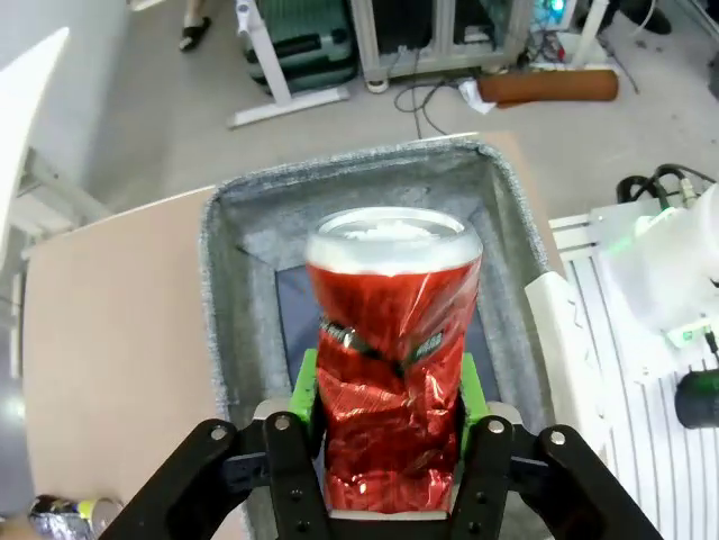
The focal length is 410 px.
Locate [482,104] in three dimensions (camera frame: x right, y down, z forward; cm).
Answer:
(46.9, -65.5, 141.3)

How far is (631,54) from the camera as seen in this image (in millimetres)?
1449

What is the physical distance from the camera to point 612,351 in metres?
0.435

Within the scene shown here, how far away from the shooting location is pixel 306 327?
0.335 metres

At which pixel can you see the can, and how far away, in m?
[394, 336], 0.102 m

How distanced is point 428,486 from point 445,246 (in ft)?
0.239

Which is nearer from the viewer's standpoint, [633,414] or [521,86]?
[633,414]

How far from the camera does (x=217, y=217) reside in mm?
276

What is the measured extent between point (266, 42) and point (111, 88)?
1094mm

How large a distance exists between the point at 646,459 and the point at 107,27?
2.674m

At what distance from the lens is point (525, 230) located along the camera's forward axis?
26.1 centimetres

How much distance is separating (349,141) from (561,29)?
45.07 inches

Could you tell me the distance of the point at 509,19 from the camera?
1141 millimetres

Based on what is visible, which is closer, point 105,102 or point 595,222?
point 595,222

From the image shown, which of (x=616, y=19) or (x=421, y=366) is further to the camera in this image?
(x=616, y=19)

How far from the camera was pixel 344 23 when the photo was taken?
1302mm

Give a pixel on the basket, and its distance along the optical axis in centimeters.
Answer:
(229,260), 29.8 centimeters

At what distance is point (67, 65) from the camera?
1.302 metres

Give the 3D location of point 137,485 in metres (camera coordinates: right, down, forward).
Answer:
(-0.209, 0.197, 0.309)
